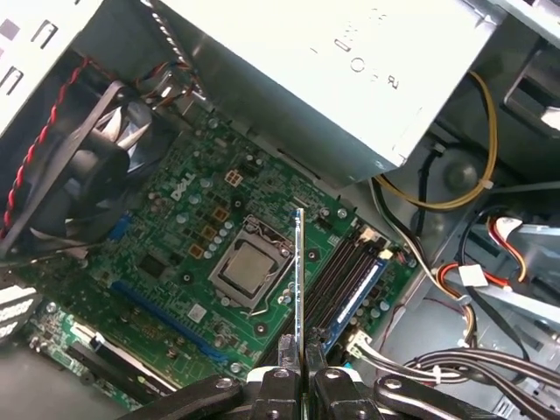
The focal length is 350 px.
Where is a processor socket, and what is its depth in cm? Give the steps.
Location: (257, 258)
Edge pixels: (231, 297), (275, 231)
Span in pixels = √((275 - 231)² + (297 - 231)²) = 79 px
Actual span ≈ 6.6 cm
Distance = focal length · actual span / span in pixels = 350 · 6.6 / 79 = 29.2 cm
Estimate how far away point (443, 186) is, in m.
0.31
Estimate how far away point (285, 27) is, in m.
0.15
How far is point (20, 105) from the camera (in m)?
0.13
